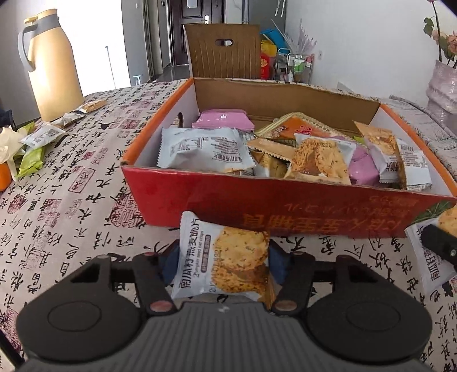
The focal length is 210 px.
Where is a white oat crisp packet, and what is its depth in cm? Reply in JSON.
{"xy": [205, 150], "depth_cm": 16.5}
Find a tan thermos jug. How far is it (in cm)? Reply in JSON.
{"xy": [59, 97], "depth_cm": 37.1}
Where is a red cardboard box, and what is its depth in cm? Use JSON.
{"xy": [284, 207], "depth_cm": 14.4}
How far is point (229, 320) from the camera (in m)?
0.053
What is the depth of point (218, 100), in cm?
31.2
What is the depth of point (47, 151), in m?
0.288
